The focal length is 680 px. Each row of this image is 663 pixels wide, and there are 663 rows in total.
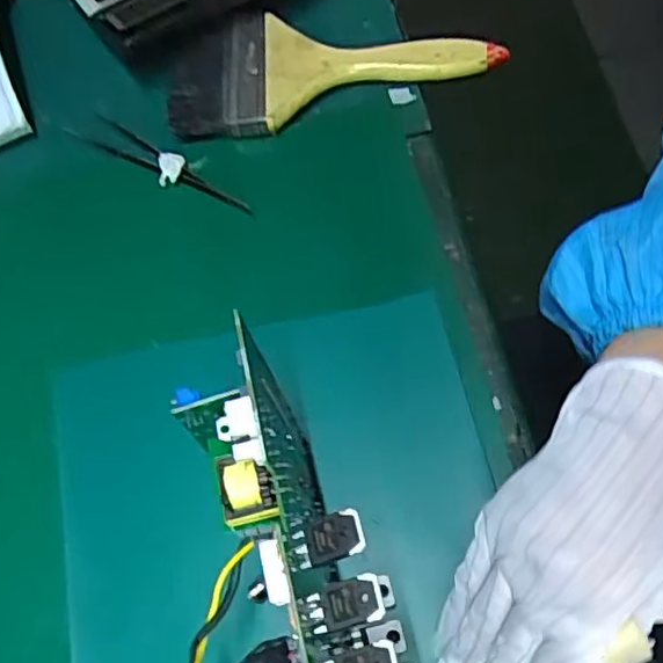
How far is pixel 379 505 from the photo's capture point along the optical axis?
0.338 m

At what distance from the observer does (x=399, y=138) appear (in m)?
0.467

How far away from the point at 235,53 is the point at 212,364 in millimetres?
216

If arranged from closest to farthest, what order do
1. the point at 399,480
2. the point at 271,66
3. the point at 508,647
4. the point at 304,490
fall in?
the point at 508,647, the point at 304,490, the point at 399,480, the point at 271,66

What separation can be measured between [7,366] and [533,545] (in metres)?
0.395

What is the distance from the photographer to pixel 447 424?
0.354 meters

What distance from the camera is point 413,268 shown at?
415mm

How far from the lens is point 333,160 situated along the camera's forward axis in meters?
0.461

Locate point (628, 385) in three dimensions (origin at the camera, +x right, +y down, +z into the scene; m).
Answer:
(0.121, 0.022, 0.264)

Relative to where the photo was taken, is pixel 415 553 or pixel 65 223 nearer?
pixel 415 553

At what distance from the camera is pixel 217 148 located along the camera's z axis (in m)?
0.480

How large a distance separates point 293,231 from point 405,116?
4.32 inches

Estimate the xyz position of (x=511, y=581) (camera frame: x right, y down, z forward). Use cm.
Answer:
(7.3, 10.0, 25.5)

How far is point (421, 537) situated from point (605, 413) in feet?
0.369

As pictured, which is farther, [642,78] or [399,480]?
[642,78]

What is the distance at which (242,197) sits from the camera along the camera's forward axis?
0.452 meters

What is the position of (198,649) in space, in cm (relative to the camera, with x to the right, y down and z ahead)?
(-5.5, 13.2, 27.2)

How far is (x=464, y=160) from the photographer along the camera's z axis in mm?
1398

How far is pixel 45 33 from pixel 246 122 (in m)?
0.164

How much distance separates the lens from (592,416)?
0.884 feet

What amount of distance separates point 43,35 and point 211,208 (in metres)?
0.181

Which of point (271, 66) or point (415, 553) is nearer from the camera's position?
point (415, 553)

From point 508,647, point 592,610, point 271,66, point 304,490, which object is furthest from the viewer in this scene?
point 271,66
